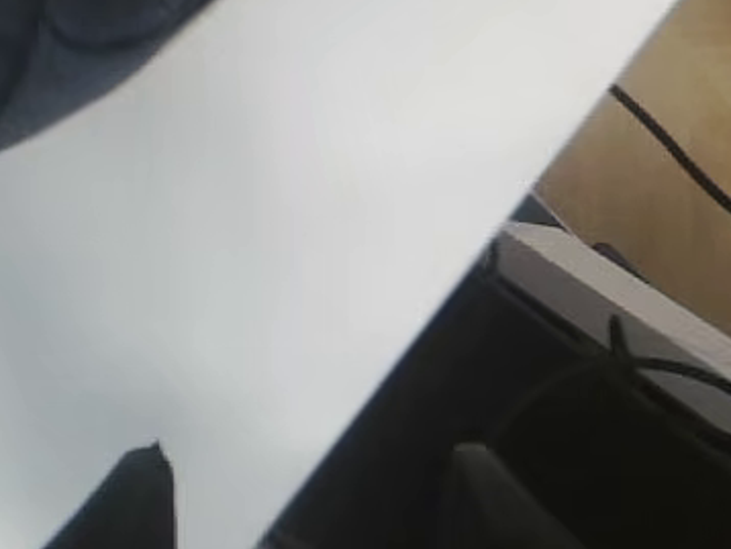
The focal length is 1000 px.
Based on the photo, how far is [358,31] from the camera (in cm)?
29.5

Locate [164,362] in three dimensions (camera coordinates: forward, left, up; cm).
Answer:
(28.9, 5.8, -2.6)

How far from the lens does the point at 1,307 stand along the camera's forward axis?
268 mm

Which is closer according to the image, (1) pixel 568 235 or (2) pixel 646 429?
(2) pixel 646 429

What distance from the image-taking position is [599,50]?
1.077 feet

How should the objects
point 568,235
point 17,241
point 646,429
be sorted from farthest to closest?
point 568,235 > point 646,429 > point 17,241

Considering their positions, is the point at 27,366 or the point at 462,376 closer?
the point at 27,366

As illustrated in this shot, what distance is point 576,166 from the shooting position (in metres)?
1.14

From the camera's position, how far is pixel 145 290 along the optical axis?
28.3 cm

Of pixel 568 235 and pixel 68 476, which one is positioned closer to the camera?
pixel 68 476

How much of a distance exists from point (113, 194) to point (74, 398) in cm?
5.9

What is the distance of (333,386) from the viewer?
31.1 centimetres

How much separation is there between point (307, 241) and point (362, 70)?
0.05 metres

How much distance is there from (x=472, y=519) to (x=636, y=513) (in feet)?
1.72

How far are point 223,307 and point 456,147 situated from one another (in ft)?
0.29

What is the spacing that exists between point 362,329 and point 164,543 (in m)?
0.20

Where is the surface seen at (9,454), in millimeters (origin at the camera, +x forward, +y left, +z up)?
(276, 99, -50)

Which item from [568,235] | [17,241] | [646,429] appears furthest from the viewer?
[568,235]

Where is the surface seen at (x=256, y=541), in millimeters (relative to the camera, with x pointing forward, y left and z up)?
(312, 34, -83)

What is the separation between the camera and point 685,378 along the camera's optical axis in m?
0.69

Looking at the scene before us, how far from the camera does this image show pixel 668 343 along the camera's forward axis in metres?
0.72

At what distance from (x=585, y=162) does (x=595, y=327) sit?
1.331 feet

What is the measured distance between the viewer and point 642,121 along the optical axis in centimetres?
115.5
